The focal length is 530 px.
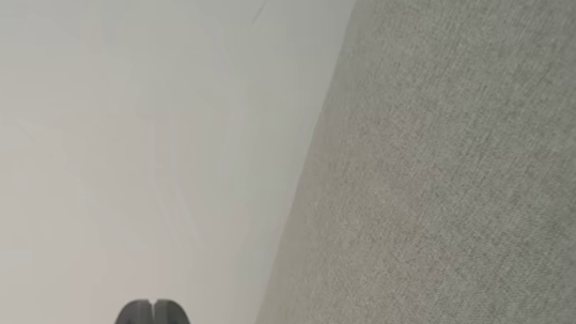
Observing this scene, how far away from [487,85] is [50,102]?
17.86 inches

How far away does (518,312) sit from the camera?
0.632 ft

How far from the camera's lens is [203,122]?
0.606 metres

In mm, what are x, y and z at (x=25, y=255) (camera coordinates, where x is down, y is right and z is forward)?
(107, -304, 565)

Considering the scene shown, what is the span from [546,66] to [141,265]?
521 millimetres

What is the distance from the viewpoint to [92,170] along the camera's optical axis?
0.581m

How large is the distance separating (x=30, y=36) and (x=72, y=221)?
21.2 centimetres

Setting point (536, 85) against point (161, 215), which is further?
point (161, 215)

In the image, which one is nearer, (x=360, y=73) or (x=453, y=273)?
(x=453, y=273)

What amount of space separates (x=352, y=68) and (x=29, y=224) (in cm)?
41.5

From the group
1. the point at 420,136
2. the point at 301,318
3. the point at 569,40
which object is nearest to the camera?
the point at 569,40

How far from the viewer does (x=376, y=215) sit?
0.284m

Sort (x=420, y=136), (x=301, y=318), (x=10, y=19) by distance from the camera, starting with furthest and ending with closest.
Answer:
(x=10, y=19)
(x=301, y=318)
(x=420, y=136)

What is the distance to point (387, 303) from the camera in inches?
10.26

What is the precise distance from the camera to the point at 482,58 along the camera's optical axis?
0.762 ft

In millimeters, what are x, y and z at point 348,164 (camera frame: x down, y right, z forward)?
(2, 33, 330)

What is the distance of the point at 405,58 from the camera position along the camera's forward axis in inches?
11.35

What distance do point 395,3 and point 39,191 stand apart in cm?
44.0

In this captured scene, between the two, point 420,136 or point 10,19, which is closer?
point 420,136

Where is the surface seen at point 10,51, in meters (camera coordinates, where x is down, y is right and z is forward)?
(-0.118, -0.283, 0.509)

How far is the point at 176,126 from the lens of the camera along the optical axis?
59.8 cm

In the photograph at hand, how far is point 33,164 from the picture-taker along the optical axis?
558 millimetres

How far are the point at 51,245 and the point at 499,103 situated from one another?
511 mm
